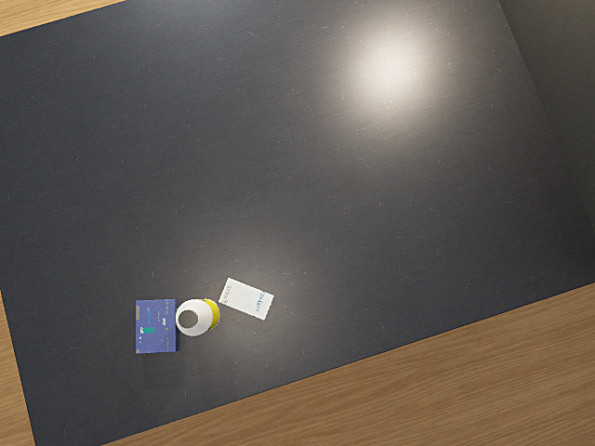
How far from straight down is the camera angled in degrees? 8
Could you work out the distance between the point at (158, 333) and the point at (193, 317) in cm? 15.0
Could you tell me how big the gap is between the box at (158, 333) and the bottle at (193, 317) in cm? 1.8
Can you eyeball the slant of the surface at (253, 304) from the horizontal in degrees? 0
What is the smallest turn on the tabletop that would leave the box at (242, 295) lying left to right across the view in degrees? 21
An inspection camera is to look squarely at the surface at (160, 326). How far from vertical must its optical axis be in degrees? 0
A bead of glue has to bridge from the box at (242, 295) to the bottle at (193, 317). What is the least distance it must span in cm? 0.7
